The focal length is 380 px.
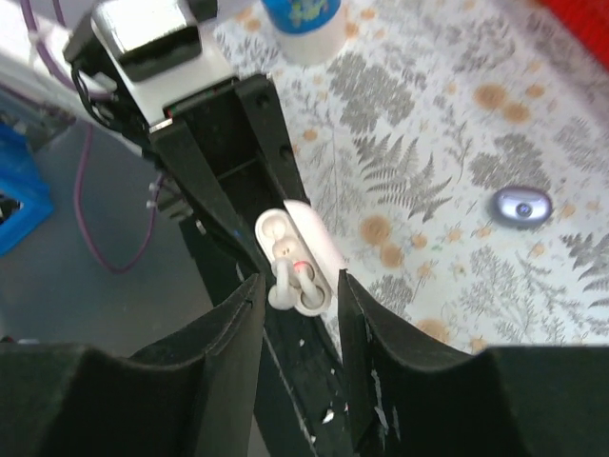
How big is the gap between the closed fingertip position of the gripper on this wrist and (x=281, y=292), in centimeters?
5.8

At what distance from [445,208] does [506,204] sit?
0.230ft

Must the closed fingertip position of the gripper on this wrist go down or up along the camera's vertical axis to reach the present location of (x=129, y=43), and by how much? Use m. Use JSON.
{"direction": "up", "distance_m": 0.103}

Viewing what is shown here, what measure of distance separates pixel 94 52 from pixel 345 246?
0.349 meters

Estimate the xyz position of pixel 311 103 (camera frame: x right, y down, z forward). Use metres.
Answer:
(0.010, -0.196, 0.567)

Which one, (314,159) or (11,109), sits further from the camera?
(11,109)

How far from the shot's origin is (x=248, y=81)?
212 millimetres

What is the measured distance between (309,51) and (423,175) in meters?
0.253

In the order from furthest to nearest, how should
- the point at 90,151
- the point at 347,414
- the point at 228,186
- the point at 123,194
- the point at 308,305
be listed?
the point at 90,151 → the point at 123,194 → the point at 347,414 → the point at 228,186 → the point at 308,305

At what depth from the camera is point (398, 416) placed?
0.059m

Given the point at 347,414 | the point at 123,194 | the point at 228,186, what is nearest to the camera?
the point at 228,186

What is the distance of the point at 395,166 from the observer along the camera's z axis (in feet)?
1.664

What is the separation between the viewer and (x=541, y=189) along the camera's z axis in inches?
17.76

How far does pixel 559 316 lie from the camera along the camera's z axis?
1.355ft

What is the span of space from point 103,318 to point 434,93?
0.587m

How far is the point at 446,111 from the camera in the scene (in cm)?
50.8

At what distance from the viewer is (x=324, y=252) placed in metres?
0.203

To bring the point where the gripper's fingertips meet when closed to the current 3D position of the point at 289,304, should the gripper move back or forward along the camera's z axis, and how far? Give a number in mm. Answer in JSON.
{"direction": "forward", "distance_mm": 58}

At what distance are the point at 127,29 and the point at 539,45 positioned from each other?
543 mm

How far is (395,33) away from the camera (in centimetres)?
56.2

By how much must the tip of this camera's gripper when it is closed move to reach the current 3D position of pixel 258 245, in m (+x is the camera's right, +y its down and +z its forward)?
(-0.026, -0.012, 0.071)

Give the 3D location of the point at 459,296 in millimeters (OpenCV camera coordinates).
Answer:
(184, 76, 445)

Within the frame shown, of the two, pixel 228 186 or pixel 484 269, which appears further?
pixel 484 269

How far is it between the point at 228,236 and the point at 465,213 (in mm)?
347

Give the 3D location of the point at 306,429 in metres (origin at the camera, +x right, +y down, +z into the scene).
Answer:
(0.003, 0.239, 0.450)

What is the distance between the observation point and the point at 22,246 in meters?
0.642
